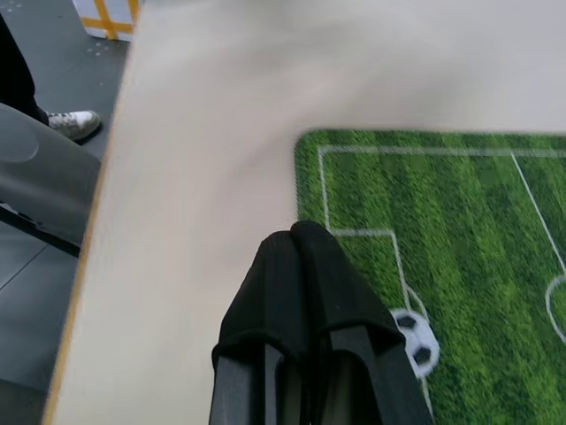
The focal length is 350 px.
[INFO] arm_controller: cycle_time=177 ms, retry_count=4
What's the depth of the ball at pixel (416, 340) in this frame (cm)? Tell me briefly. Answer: Approximately 14.1 centimeters.
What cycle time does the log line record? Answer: 177 ms
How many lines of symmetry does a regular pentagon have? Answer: A regular pentagon has five lines of symmetry.
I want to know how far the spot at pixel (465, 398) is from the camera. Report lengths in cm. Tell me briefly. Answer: 13.3 centimeters.
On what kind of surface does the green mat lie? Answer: The green mat lies on a pale, smooth tabletop.
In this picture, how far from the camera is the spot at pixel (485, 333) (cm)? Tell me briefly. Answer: 14.4 centimeters.
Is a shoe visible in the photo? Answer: Yes, a shoe is visible.
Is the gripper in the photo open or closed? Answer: The gripper is closed, with its fingertips together.
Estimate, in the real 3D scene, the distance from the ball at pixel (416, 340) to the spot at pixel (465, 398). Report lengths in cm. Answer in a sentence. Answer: It comes to 2.7 centimeters.
